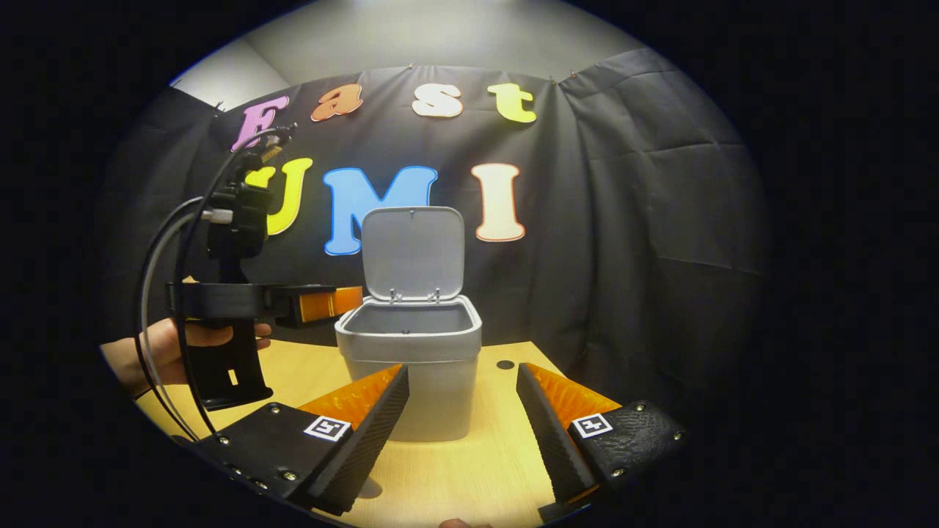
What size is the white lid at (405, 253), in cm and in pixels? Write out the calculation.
True span ≈ 19.5 cm
Edges: (362, 253), (463, 253)
Apparent span = 463 - 362 = 101 px
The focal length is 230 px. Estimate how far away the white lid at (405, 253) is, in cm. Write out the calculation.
Distance from the camera = focal length × true span / apparent span = 230 × 19.5 / 101 = 44.4 cm
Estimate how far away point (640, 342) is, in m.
0.567
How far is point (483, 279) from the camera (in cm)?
72.4
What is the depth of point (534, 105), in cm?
70.4
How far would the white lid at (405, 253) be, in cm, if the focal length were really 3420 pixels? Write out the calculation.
Distance from the camera = focal length × true span / apparent span = 3420 × 19.5 / 101 = 660.3 cm
